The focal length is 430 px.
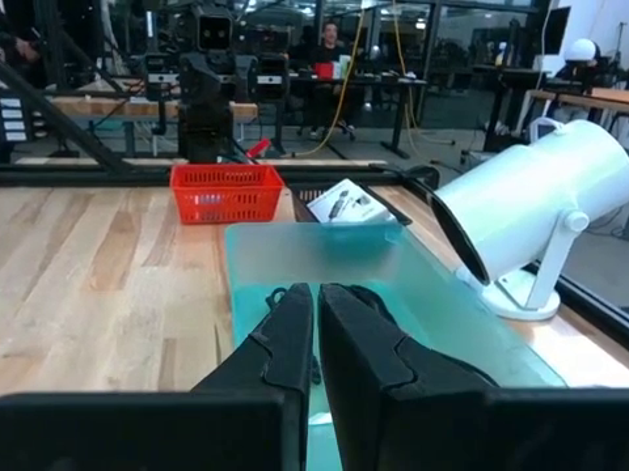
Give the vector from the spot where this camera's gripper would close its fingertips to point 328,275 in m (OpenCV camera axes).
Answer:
(0.012, 0.024, 0.350)

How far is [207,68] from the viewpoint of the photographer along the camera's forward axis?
1.699ft

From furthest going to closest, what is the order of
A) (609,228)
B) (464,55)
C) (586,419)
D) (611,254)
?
(464,55), (609,228), (611,254), (586,419)

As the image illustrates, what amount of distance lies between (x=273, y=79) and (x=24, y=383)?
0.445 metres

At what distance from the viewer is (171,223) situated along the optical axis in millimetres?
566

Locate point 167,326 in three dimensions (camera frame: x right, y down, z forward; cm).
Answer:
(-12.9, 8.0, 36.3)

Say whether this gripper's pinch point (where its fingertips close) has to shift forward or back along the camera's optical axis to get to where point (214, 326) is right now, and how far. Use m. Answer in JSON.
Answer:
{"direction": "forward", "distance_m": 0.261}

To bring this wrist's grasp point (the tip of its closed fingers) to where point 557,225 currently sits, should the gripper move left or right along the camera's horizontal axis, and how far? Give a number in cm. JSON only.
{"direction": "right", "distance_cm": 20.7}

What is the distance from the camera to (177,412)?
3.3cm

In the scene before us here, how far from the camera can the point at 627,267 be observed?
2637 millimetres

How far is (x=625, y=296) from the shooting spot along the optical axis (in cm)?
230.8

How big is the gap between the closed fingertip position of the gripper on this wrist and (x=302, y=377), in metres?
0.048

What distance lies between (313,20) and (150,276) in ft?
12.915

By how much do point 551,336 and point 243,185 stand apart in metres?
0.452

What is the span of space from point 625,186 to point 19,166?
826mm

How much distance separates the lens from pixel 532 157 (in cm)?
40.1

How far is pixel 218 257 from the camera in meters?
0.490

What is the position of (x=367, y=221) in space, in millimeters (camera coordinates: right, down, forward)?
(55, -15, 463)

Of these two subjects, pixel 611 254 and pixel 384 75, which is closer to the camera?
pixel 611 254

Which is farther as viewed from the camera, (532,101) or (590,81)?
(532,101)

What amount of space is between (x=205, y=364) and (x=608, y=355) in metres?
0.347

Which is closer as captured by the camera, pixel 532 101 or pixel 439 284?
pixel 439 284

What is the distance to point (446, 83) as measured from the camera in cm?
450.1

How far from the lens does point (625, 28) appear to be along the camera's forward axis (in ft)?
12.620

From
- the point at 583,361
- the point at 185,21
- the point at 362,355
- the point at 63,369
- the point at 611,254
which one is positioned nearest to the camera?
the point at 362,355

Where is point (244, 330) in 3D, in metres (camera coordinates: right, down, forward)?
(-0.062, 0.083, 0.369)

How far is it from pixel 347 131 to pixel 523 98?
1.624 m
